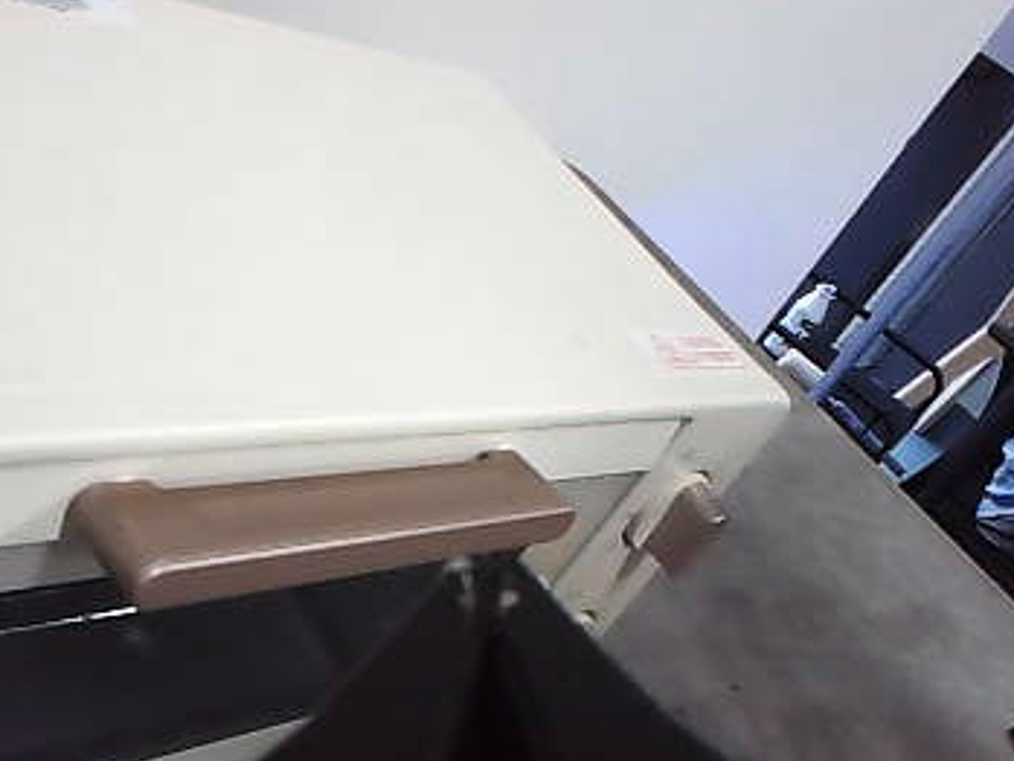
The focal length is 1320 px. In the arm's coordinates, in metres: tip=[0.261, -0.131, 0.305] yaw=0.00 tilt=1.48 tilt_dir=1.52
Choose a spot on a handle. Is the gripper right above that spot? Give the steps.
Handle: pixel (210, 538)
Spot straight below the gripper: below the picture
Offset right in the picture ≈ -0.015 m
Offset up in the picture ≈ 0.121 m
Picture right, in the arm's axes = (cos(yaw), sin(yaw)) = (cos(0.00), sin(0.00)) = (1.000, 0.000)
Picture up, in the arm's axes = (-sin(yaw), cos(yaw)) = (0.000, 1.000)
Move = offset right × picture right + offset up × picture up = -0.015 × (1.000, 0.000) + 0.121 × (0.000, 1.000) = (-0.015, 0.121) m
Goal = tip + move = (0.261, -0.131) + (-0.015, 0.121) = (0.246, -0.010) m
Length of the move = √((-0.015)² + 0.121²) = 0.122 m
Lined up (within 0.02 m)? 0.122 ≥ 0.02, so no
